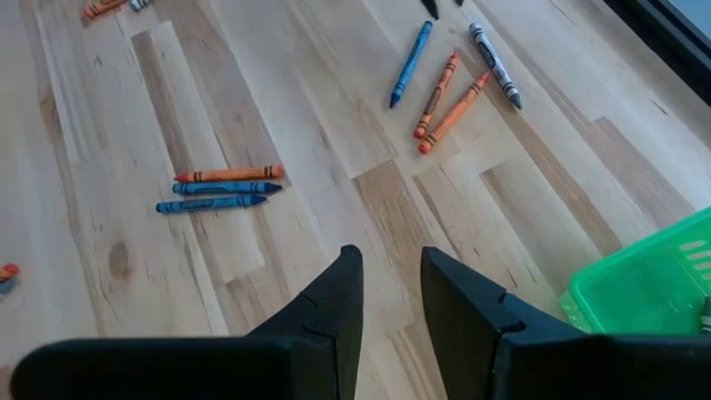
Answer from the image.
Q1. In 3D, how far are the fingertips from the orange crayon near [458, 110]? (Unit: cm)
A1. 21.8

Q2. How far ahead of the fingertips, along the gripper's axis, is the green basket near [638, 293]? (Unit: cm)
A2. 11.1

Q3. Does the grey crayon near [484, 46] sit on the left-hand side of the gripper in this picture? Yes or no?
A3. No

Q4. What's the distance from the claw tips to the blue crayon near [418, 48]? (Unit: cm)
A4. 26.1

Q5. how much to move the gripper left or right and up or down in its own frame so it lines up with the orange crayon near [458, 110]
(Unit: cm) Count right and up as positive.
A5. 6.8, 2.1

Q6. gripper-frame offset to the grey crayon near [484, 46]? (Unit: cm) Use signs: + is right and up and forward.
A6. 9.5, 7.2, 24.1

